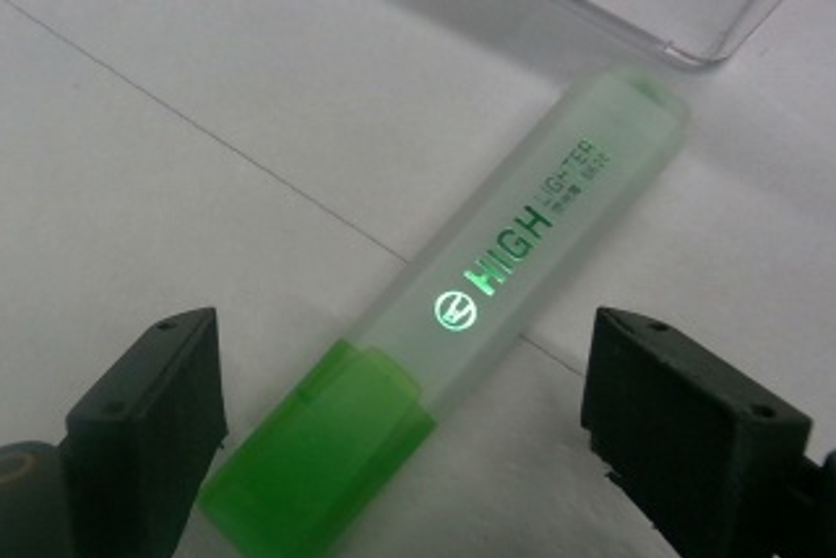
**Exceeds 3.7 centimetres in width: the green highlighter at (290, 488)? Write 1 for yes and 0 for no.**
0

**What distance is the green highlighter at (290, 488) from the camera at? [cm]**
9.3 centimetres

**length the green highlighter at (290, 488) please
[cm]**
11.4 centimetres

